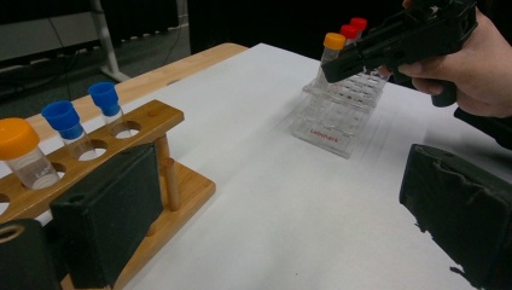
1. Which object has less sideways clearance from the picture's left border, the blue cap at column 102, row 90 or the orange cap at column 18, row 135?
The orange cap
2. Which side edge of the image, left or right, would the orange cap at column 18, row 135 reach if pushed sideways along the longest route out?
Right
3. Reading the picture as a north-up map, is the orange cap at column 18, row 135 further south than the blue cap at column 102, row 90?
Yes
